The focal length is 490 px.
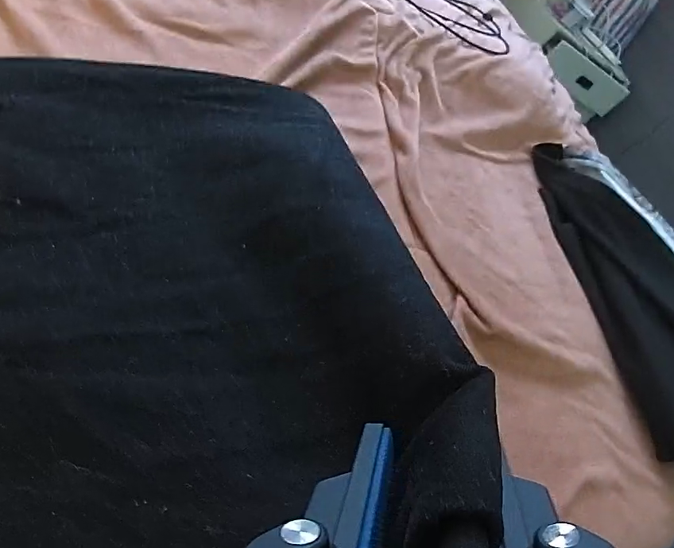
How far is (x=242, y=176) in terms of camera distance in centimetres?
23.4

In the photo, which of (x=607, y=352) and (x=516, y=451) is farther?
(x=607, y=352)

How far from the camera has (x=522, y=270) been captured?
420mm

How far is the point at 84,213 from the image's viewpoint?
0.649 feet

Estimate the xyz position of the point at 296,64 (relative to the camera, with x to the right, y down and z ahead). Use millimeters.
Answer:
(-40, -180, 398)

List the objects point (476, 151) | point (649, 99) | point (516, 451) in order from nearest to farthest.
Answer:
point (516, 451)
point (476, 151)
point (649, 99)

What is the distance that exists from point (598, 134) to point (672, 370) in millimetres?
1422

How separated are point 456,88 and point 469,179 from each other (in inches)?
5.31

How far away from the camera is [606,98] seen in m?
1.434

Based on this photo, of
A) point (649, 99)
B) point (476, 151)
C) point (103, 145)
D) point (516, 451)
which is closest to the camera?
point (103, 145)

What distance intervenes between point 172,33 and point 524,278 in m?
0.368

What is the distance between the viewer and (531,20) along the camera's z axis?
4.364ft

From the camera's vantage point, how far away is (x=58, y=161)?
7.98 inches

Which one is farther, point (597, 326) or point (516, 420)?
point (597, 326)

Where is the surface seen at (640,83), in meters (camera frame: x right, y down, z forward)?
(1.021, -0.702, 1.392)

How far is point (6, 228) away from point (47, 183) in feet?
0.095

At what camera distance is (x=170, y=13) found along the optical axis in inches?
13.74

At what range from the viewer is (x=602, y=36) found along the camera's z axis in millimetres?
1376

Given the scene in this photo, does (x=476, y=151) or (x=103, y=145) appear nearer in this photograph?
(x=103, y=145)

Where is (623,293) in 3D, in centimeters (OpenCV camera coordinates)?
(28.4, 1.6, 43.2)

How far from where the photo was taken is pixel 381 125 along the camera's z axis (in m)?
0.423

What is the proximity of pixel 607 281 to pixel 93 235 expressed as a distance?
1.484 ft

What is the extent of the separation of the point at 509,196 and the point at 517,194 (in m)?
0.017
